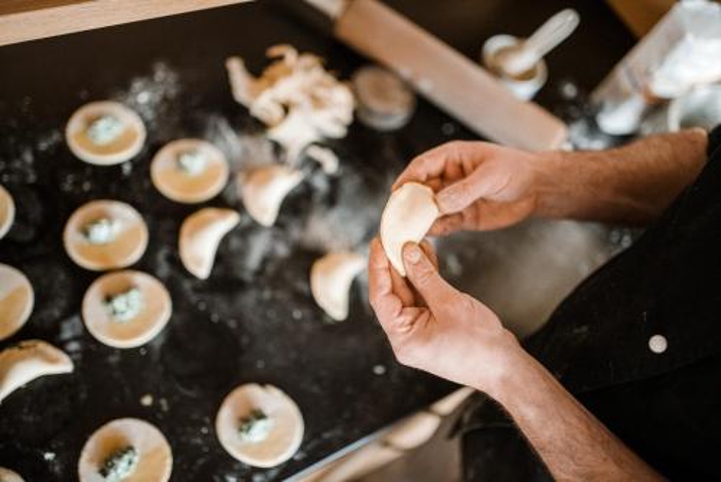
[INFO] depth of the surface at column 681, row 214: 76.0 cm
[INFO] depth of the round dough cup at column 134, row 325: 88.1 cm
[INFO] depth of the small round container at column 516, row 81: 107.4 cm
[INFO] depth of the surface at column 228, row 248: 94.4 cm
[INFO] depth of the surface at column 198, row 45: 103.2 cm
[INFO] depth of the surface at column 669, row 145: 87.2 cm
